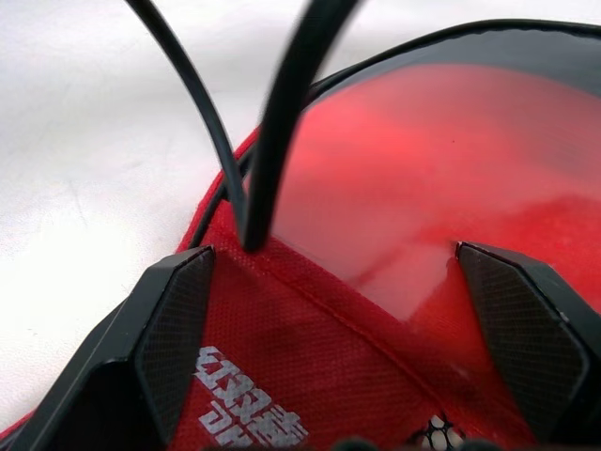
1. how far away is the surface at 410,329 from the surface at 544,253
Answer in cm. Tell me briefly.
4.9 cm or so.
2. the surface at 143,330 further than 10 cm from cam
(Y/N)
N
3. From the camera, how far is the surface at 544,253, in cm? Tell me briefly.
Close to 10.5 cm.
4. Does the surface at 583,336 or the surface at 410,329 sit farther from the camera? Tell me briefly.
It's the surface at 410,329.
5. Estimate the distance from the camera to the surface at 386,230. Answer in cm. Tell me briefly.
Looks like 11.1 cm.
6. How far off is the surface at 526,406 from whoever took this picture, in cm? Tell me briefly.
About 7.0 cm.
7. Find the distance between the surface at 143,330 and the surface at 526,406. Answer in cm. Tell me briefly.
That's roughly 7.2 cm.
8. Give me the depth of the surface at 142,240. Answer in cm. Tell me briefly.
Around 13.8 cm.
